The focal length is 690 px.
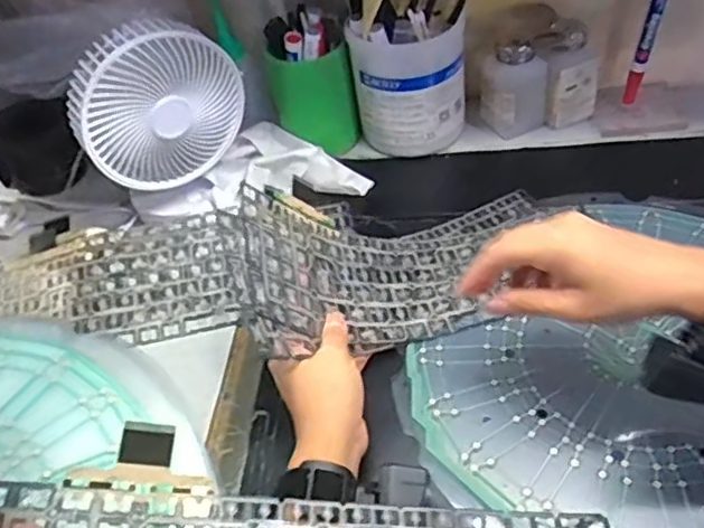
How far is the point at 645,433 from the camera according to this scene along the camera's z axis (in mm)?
474

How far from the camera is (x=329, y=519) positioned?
1.256 ft

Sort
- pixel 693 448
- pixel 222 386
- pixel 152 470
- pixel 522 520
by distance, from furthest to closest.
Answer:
1. pixel 222 386
2. pixel 693 448
3. pixel 522 520
4. pixel 152 470

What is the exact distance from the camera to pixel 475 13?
732mm

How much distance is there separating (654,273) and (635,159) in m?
0.34

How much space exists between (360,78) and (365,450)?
1.278 feet

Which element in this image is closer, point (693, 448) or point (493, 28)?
point (693, 448)

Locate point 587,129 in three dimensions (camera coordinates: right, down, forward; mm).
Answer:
(251, -144, 720)

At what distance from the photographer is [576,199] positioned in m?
0.66

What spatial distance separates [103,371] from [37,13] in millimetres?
413

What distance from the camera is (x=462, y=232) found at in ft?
2.11

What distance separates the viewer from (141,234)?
655 mm

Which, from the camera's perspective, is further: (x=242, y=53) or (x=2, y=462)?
(x=242, y=53)

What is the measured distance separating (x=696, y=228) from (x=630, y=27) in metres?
0.29

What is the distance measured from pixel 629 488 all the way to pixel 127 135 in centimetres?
48.0

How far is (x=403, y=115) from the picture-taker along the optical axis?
0.69 m

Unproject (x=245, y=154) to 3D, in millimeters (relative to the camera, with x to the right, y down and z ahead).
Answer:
(-109, -113, 715)

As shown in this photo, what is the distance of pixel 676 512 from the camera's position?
434mm

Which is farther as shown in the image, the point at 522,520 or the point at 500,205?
the point at 500,205

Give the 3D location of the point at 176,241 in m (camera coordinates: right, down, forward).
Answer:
(-0.163, -0.021, 0.650)

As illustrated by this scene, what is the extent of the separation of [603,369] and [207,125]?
15.82 inches

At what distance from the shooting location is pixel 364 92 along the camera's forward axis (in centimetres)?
69.8

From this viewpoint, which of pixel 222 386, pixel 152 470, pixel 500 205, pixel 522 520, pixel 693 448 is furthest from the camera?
pixel 500 205
